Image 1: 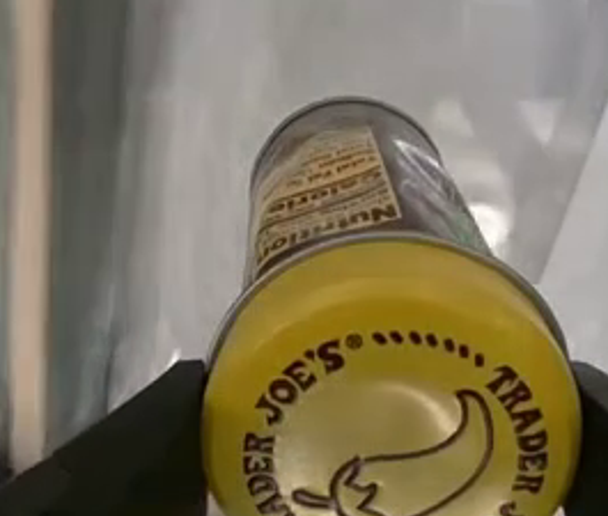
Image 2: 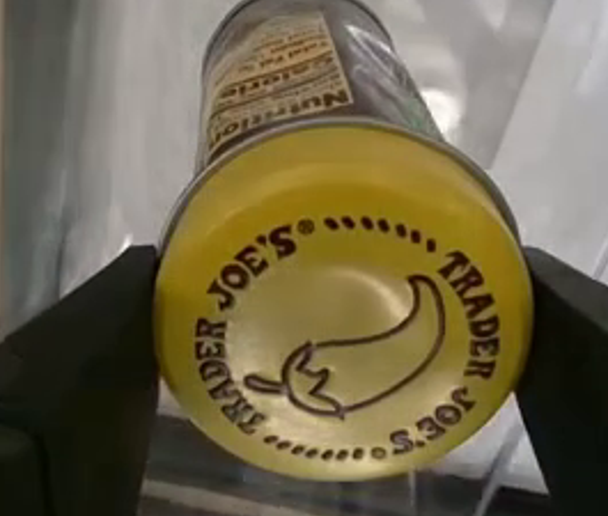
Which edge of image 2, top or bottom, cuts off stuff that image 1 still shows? top
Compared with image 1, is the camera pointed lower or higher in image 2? lower
